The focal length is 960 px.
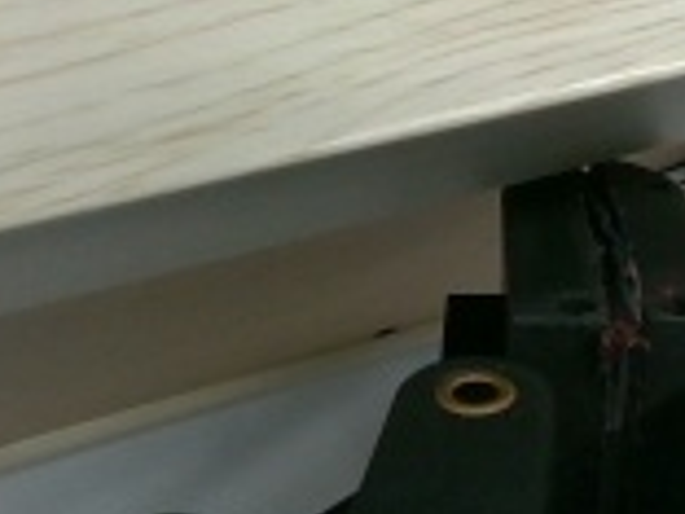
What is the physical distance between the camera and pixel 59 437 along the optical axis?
9.47 inches

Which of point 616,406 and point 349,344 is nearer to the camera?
point 616,406

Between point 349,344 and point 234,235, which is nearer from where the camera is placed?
point 234,235

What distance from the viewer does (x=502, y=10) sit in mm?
96

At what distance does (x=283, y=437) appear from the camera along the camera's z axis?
0.245 meters

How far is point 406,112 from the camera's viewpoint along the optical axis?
9.0 centimetres

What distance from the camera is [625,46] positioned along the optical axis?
95mm

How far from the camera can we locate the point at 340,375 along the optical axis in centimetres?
25.5

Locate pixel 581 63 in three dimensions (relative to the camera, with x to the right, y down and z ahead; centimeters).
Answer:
(2.4, -2.0, 9.4)

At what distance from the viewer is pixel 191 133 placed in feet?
0.287

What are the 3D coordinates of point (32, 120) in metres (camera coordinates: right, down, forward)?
(-0.026, -0.012, 0.087)

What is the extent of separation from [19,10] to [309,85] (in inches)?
1.05

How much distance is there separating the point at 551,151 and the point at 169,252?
39 mm

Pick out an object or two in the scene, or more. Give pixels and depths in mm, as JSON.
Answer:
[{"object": "pale wooden board", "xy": [445, 15], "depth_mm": 95}]

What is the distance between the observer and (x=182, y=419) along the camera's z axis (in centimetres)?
24.8

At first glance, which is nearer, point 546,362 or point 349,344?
point 546,362

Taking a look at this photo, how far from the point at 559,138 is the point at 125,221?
40 mm
